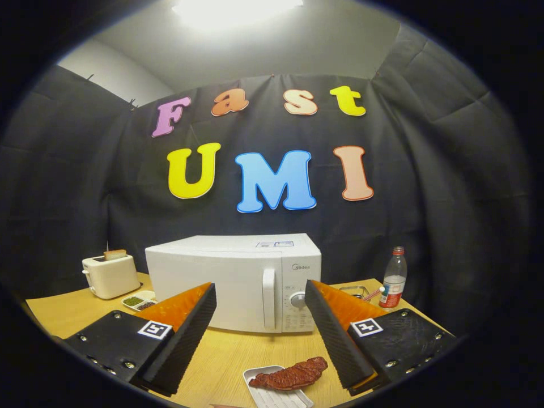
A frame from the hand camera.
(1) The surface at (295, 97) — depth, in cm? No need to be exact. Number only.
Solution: 88
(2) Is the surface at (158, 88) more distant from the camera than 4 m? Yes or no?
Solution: no
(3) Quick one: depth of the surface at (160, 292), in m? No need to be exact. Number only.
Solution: 0.34
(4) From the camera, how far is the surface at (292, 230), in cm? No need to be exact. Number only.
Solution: 77
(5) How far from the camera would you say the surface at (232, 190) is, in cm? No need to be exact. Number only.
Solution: 81
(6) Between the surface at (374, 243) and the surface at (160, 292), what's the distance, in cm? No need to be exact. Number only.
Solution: 81
